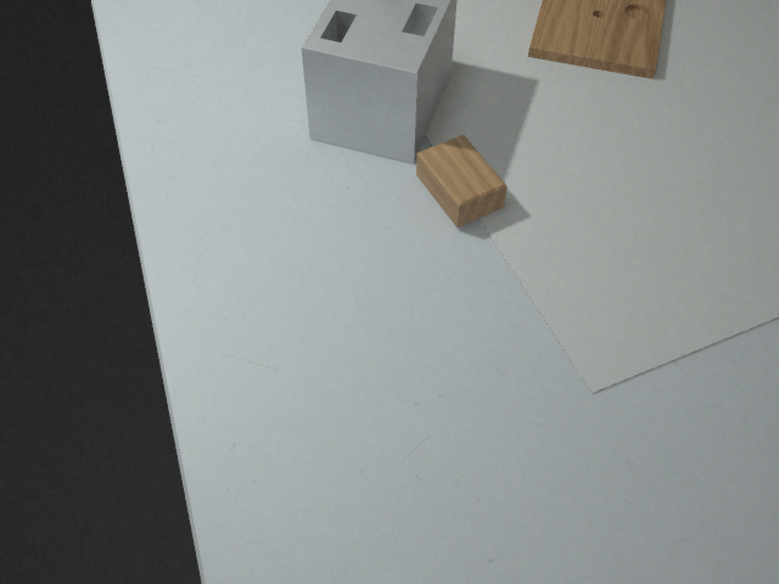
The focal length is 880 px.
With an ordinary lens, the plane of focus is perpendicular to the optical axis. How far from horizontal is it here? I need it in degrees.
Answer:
36
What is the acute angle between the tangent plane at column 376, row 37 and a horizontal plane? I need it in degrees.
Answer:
0
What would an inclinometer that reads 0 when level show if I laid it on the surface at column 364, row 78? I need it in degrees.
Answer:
90
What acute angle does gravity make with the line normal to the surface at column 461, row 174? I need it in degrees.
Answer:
0
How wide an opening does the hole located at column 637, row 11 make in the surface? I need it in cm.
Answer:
2
